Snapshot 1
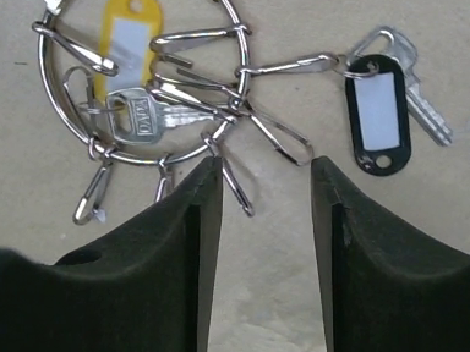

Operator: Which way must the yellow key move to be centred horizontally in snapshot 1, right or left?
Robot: right
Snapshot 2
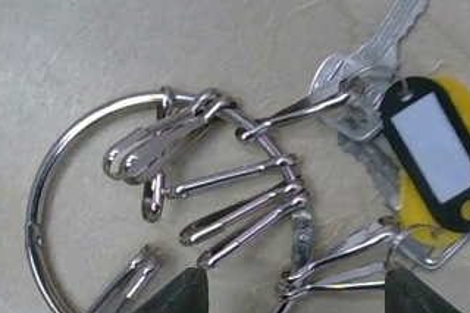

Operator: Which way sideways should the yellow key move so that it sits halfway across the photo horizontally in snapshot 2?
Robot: left
